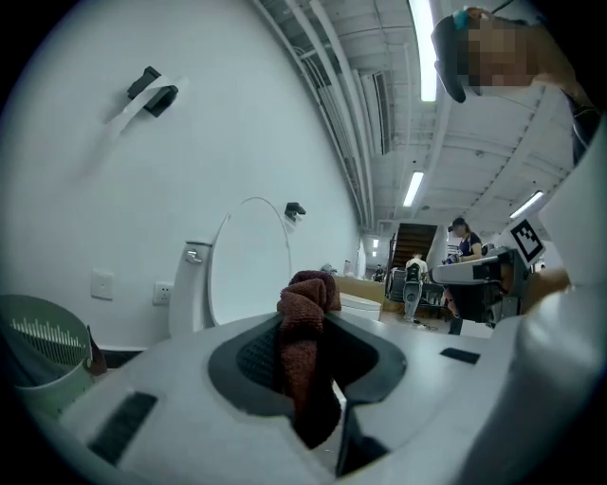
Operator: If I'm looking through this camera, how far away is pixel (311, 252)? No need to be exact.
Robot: Approx. 5 ft.
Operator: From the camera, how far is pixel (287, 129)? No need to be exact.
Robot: Approx. 3 ft.
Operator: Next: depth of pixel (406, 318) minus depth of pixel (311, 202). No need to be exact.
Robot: Approx. 3 ft.
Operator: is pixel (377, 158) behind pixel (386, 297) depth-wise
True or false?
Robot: False.
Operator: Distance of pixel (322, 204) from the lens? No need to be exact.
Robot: Approx. 6 ft.
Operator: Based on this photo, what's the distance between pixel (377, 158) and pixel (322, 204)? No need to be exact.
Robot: Approx. 6 ft.
